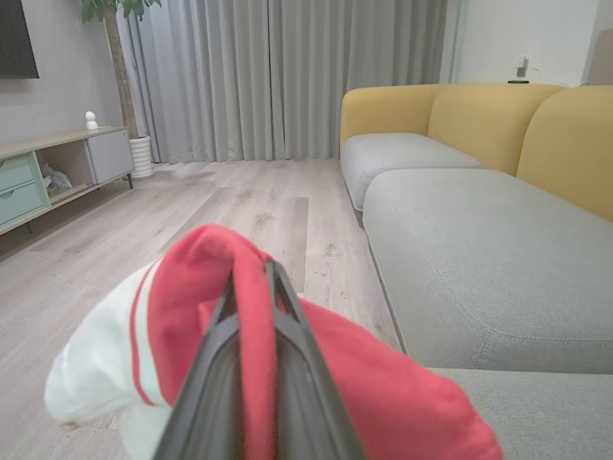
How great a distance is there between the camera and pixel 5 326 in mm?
1039

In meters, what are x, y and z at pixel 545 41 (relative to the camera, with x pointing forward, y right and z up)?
(1.892, 1.212, 0.963)

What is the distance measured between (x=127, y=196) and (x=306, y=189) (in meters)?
1.411

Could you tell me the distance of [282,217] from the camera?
6.751ft

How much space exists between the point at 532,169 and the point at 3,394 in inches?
77.36

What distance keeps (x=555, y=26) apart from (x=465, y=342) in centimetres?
193.7

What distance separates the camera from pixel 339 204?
2.272 meters

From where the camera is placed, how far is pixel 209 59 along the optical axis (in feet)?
11.096

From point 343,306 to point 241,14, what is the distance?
125.40 inches

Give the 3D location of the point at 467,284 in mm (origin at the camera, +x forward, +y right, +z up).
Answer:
(692, 306, -106)

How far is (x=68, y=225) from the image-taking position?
6.367ft

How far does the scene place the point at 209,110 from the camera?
3559mm

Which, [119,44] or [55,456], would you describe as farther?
[119,44]

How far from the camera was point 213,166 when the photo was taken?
11.386 ft

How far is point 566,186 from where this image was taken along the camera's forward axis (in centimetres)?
124.8

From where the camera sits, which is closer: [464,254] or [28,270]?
[464,254]

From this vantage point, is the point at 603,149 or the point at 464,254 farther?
the point at 603,149
